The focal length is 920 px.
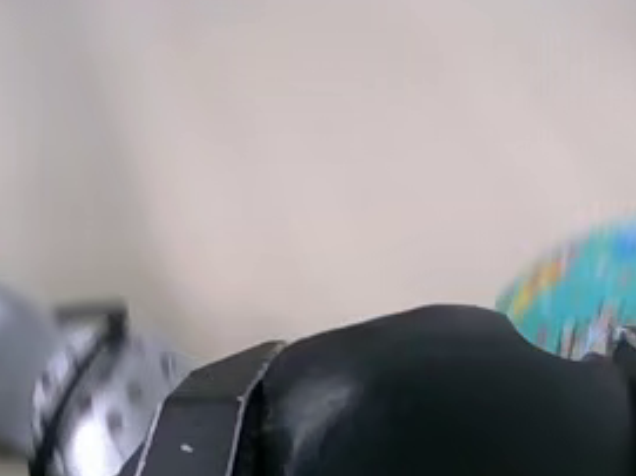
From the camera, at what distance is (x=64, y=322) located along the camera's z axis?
0.347 metres

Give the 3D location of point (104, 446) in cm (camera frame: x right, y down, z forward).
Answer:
(-7.1, 7.0, 30.8)

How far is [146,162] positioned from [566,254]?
32.5 cm

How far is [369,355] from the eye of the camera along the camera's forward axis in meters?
0.083

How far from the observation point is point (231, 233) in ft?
1.712

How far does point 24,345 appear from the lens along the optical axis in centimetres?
33.2

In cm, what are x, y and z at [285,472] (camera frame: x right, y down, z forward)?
(-0.3, 1.9, 7.5)

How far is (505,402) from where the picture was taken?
7.8 centimetres

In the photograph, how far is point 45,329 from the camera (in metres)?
0.341

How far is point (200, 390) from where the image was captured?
0.082m

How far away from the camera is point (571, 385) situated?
0.081m

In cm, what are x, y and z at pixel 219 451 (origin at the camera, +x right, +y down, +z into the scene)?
(-0.8, 1.7, 7.3)

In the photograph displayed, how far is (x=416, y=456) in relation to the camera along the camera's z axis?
7.4 cm

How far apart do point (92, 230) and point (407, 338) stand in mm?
459

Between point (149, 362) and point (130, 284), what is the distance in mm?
166
